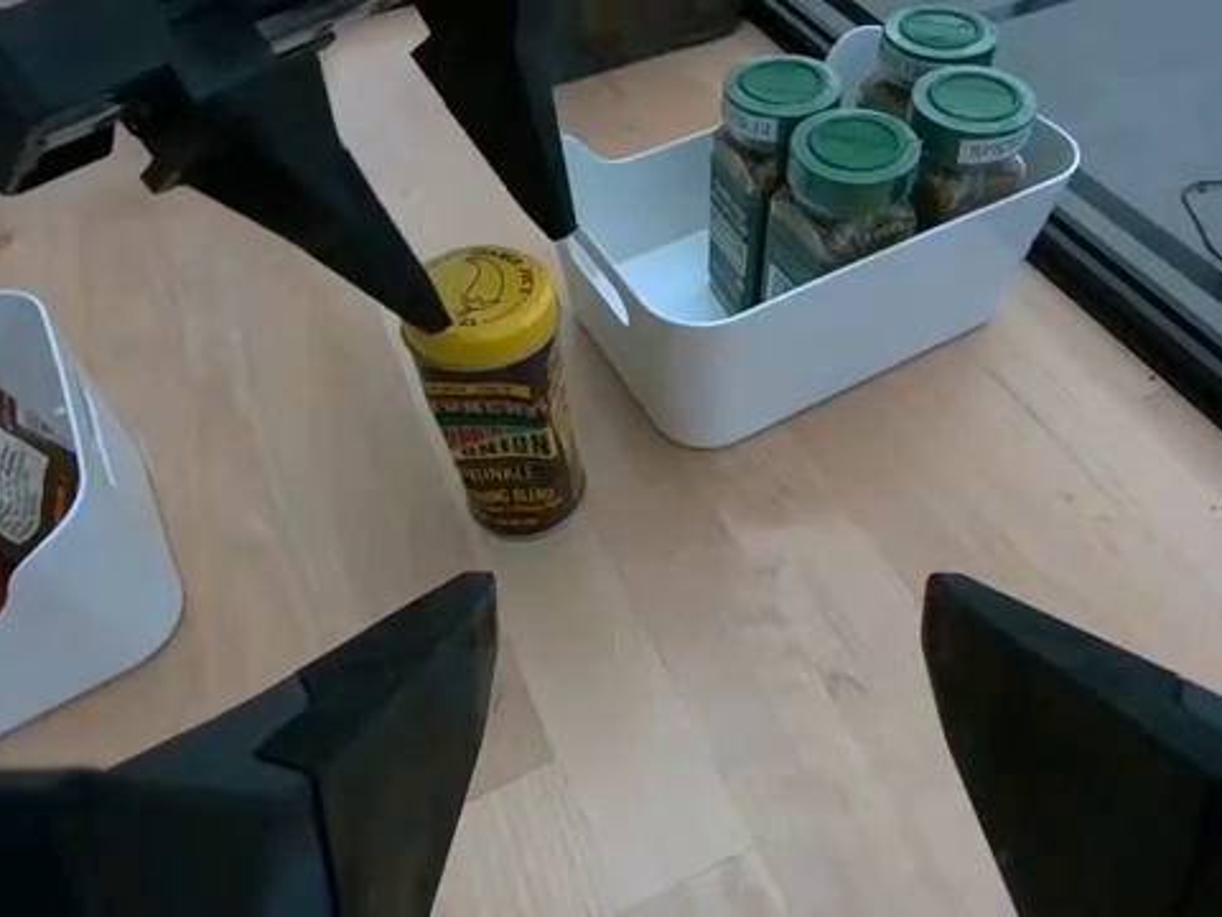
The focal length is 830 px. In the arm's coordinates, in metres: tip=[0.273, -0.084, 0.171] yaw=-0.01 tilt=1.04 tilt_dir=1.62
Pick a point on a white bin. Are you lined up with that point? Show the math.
White bin: at (721, 373)
Where the gripper would land if it went straight down: (730, 889)
Offset right in the picture: about 0.007 m
Offset up in the picture: about 0.160 m
Picture right, in the arm's axes = (cos(yaw), sin(yaw)) = (cos(-0.01), sin(-0.01)) = (1.000, -0.010)
Picture up, in the arm's axes = (-sin(yaw), cos(yaw)) = (0.010, 1.000)
Move = offset right * picture right + offset up * picture up = 0.007 * (1.000, -0.010) + 0.160 * (0.010, 1.000) = (0.009, 0.160) m
Goal = tip + move = (0.273, -0.084) + (0.009, 0.160) = (0.282, 0.076) m
Length of the move = sqrt(0.009^2 + 0.160^2) = 0.160 m
Lined up (within 0.02 m)? 0.160 >= 0.02, so no
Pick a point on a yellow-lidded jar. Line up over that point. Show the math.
Yellow-lidded jar: at (490, 365)
Where the gripper would land if it went straight down: (730, 889)
Offset right in the picture: about -0.063 m
Offset up in the picture: about 0.124 m
Picture right, in the arm's axes = (cos(yaw), sin(yaw)) = (cos(-0.01), sin(-0.01)) = (1.000, -0.010)
Picture up, in the arm's axes = (-sin(yaw), cos(yaw)) = (0.010, 1.000)
Move = offset right * picture right + offset up * picture up = -0.063 * (1.000, -0.010) + 0.124 * (0.010, 1.000) = (-0.062, 0.125) m
Goal = tip + move = (0.273, -0.084) + (-0.062, 0.125) = (0.211, 0.041) m
Length of the move = sqrt((-0.062)^2 + 0.125^2) = 0.140 m
Lined up before the move (within 0.02 m)? 0.140 >= 0.02, so no
